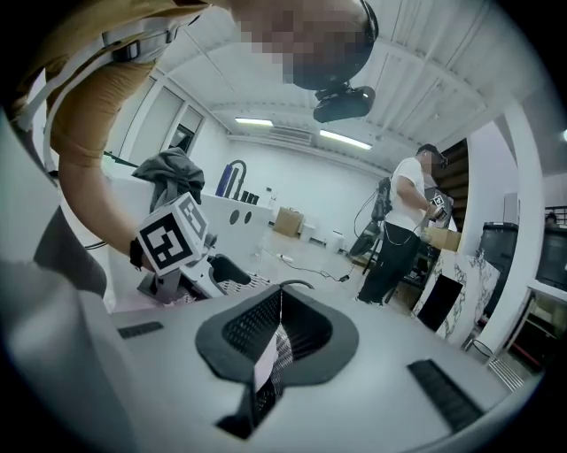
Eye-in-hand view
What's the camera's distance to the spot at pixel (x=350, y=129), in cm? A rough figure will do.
244

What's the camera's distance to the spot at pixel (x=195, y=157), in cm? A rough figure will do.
359

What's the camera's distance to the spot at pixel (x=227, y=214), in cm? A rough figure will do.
82

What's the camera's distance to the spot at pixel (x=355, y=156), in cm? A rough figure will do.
352

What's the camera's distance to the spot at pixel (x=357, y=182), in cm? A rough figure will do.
364

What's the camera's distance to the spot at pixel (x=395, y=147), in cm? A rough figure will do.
229

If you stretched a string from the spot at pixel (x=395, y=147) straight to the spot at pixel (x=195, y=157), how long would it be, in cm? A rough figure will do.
556

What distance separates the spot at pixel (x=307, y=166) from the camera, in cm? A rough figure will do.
400

